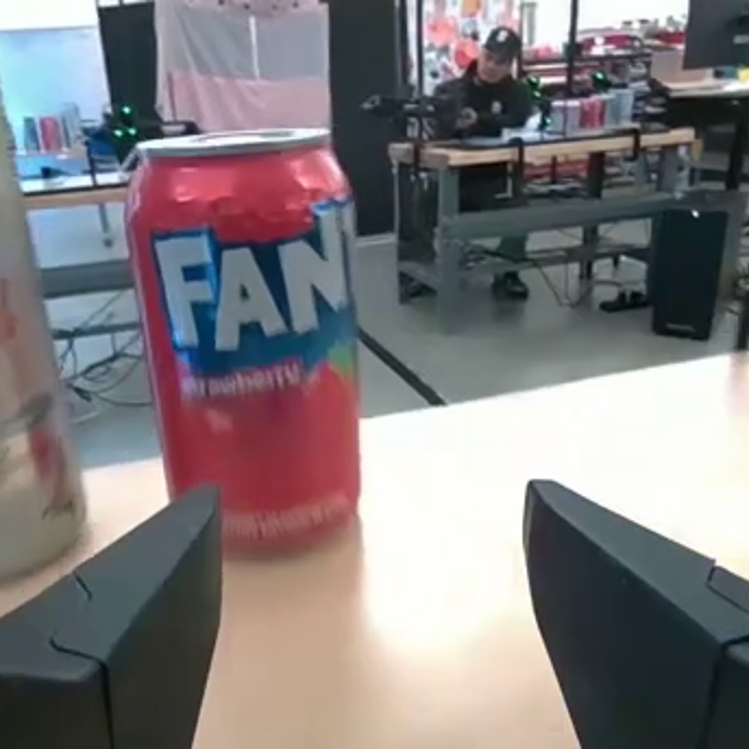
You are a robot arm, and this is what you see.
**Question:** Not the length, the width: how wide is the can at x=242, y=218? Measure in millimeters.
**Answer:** 61

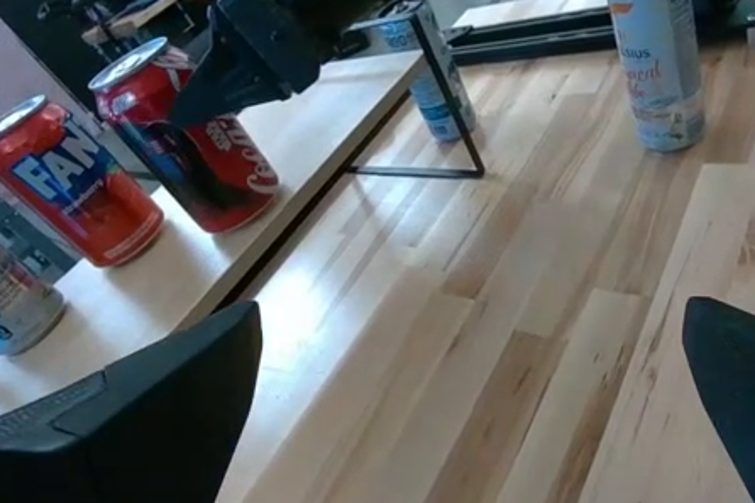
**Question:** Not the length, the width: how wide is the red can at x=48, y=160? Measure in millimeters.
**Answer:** 61

